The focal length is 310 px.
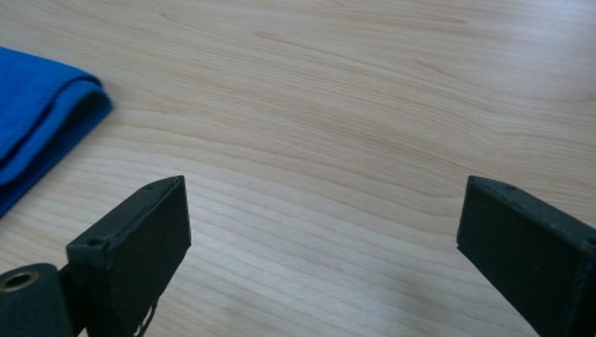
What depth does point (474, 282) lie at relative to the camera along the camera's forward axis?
0.120 metres

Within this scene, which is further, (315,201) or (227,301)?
(315,201)

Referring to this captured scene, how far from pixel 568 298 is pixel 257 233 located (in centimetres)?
10.5

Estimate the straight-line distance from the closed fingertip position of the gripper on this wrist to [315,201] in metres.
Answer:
0.034

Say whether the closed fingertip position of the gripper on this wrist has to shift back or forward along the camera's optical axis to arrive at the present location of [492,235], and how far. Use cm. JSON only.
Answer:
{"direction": "back", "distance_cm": 3.3}

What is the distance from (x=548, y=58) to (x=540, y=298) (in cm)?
19.2

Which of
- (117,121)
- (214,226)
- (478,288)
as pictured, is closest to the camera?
(478,288)

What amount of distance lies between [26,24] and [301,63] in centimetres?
24.4

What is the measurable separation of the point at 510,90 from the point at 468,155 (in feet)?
0.198

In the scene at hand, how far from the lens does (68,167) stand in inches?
6.54

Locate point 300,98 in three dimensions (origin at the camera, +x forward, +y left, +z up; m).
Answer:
(0.185, -0.002, 0.042)

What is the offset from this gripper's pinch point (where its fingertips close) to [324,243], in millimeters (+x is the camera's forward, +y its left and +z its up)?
(21, -3, -26)

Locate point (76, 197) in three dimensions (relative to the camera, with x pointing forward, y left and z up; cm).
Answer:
(15.5, 11.3, -1.5)

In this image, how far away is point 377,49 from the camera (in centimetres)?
20.9

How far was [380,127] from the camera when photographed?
16.9 cm

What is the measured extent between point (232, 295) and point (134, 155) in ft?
0.321

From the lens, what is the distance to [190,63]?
0.212 meters

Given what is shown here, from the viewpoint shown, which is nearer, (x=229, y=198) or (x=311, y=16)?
(x=229, y=198)

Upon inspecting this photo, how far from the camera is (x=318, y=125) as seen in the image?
172 millimetres

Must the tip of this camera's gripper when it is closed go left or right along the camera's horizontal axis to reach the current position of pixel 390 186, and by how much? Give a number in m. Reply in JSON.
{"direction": "right", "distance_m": 0.036}

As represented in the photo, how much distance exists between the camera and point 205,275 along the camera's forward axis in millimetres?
128

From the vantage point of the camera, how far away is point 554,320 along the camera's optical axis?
0.211 ft

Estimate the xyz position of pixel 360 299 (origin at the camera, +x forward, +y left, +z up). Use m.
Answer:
(0.120, -0.025, -0.052)

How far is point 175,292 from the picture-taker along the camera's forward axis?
0.125 m

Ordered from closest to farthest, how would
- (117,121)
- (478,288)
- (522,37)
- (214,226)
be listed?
(478,288) < (214,226) < (117,121) < (522,37)

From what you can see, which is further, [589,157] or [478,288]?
[589,157]

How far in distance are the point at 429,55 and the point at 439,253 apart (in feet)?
0.447
